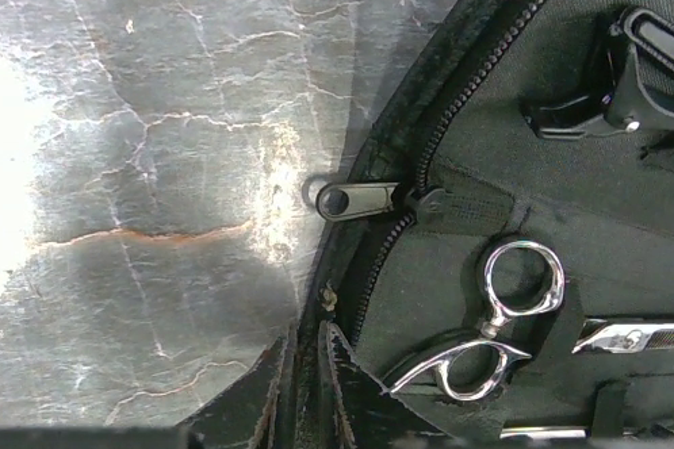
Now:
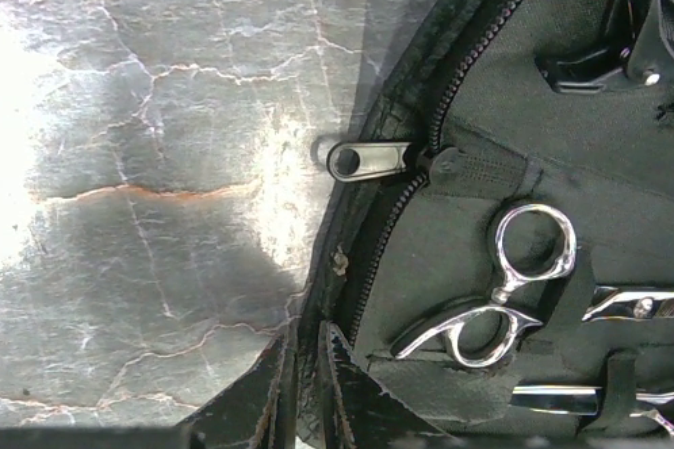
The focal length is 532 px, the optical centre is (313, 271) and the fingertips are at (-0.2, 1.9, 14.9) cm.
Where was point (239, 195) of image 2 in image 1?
[231, 236]
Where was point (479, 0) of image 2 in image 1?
[463, 51]
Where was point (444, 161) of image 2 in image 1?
[431, 202]
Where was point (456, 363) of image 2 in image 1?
[447, 396]
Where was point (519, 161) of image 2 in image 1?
[506, 199]
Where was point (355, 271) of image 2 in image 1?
[344, 307]
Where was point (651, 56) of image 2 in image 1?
[631, 104]
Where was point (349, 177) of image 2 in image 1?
[338, 217]
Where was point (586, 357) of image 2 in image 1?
[576, 389]
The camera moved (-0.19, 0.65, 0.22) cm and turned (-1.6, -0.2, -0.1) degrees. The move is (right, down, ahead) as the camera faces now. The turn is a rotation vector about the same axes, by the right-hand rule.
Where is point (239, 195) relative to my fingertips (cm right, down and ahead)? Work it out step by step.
In image 1: (231, 236)
Lens distortion: small
With the camera's turn undone = (231, 236) rotated by (1.6, 0.2, 0.1) degrees = (233, 221)
Shift in y = 221 - 195 = 26 px
Pixels from centre = 221 - 271 = -50 px
Depth = (focal length × move down - pixels from centre × move ahead) / shift = (532 × 0.65 - (-50) × 0.22) / 26 = (345.8 - (-11)) / 26 = 356.8 / 26 = 13.7 cm
Right of the camera = (x - centre x) × depth / focal length = (239 - 313) × 13.7 / 532 = -1.9 cm
Down from the camera = (y - centre y) × depth / focal length = (195 - 271) × 13.7 / 532 = -2.0 cm
Offset = (right, down, depth) - fingertips = (-1.9, -2.0, 13.7) - (-0.2, 1.9, 14.9) = (-1.7, -3.9, -1.2) cm
If I closed now, would that point be between the fingertips? no
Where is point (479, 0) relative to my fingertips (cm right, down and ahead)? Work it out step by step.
In image 1: (463, 51)
Lens distortion: small
With the camera's turn undone = (463, 51) rotated by (1.6, 0.2, 0.1) degrees = (467, 33)
Shift in y = 33 - 0 = 33 px
Pixels from centre = 33 - 271 = -238 px
Depth = (focal length × move down - pixels from centre × move ahead) / shift = (532 × 0.65 - (-238) × 0.22) / 33 = (345.8 - (-52.36)) / 33 = 398.16 / 33 = 12.1 cm
Right of the camera = (x - centre x) × depth / focal length = (479 - 313) × 12.1 / 532 = 3.8 cm
Down from the camera = (y - centre y) × depth / focal length = (0 - 271) × 12.1 / 532 = -6.2 cm
Offset = (right, down, depth) - fingertips = (3.8, -6.2, 12.1) - (-0.2, 1.9, 14.9) = (4.0, -8.1, -2.8) cm
If I closed now, would that point be between the fingertips? no
